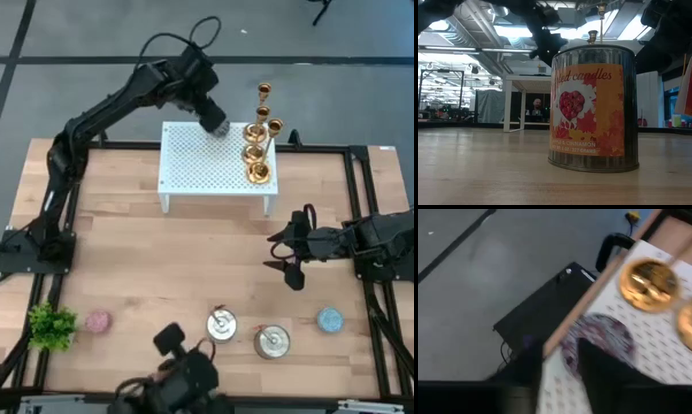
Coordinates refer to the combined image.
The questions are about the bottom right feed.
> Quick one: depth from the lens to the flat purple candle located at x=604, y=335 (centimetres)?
19.6 cm.
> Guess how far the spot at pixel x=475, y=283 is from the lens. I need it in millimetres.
1326 mm.
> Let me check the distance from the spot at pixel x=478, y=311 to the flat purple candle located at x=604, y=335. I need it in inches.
47.4 in.
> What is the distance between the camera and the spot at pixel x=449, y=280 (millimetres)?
1337 mm.
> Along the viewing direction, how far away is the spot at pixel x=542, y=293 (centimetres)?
78.9 cm.
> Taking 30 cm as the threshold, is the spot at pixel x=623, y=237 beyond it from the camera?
Yes.
